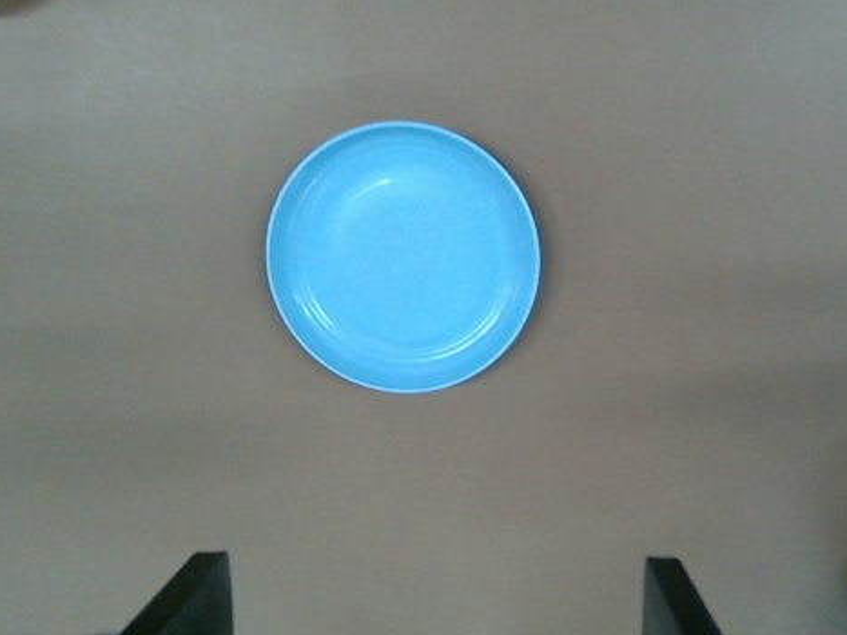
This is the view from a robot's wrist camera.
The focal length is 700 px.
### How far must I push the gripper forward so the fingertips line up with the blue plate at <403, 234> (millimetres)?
Around 372 millimetres

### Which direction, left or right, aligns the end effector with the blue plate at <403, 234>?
Left

